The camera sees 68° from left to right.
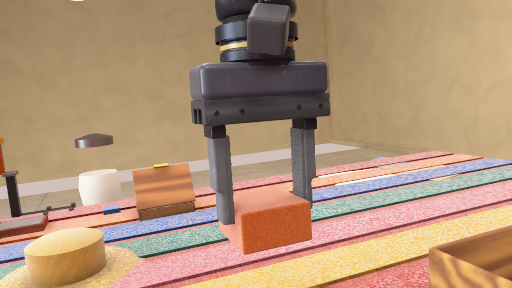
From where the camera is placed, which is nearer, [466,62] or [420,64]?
[466,62]

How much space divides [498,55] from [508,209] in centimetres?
442.4

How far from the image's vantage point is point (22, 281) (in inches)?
32.50

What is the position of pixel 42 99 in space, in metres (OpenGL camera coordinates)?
(-3.479, 0.725, -6.197)

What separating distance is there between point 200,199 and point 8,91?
6.000 meters

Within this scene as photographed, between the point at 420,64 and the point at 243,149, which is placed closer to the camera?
the point at 420,64

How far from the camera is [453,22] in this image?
517.5 centimetres

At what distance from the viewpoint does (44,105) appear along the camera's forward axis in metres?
6.215

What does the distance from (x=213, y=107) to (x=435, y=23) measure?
6025 millimetres

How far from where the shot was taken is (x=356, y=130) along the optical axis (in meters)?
7.463

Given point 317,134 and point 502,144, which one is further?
point 317,134

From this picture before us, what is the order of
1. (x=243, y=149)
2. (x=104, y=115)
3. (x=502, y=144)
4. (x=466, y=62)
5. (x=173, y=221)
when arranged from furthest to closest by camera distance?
(x=243, y=149)
(x=104, y=115)
(x=466, y=62)
(x=502, y=144)
(x=173, y=221)

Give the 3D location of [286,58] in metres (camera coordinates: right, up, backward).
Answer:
(0.024, 0.068, -0.301)

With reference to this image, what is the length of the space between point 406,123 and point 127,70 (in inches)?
189.38

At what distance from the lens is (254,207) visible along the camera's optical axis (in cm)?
32.0

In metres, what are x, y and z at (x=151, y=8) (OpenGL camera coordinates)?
(-1.839, 2.385, -6.693)

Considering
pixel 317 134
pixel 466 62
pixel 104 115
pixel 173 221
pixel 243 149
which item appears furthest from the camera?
pixel 317 134

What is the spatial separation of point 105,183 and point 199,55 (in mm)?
5529

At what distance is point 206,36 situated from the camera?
7094 mm

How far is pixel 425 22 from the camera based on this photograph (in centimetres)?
561.2

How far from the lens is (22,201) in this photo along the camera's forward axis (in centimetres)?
493.6

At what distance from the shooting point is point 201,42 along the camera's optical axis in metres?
7.070

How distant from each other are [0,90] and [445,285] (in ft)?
22.909
